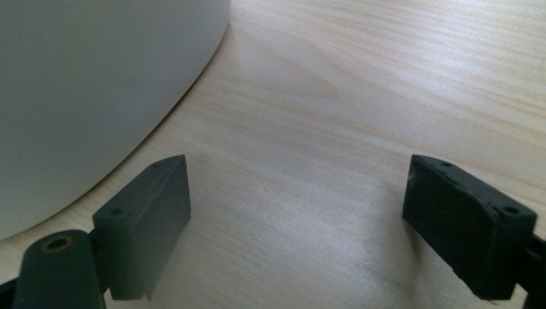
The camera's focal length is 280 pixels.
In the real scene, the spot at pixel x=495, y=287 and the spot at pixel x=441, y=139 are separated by 0.071 m, point to point.
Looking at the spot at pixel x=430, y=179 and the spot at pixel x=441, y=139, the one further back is the spot at pixel x=441, y=139.
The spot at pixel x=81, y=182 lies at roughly 0.105 m from the camera.
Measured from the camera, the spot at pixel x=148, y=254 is 0.066 m away.
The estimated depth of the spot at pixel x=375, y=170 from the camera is 0.113 m.
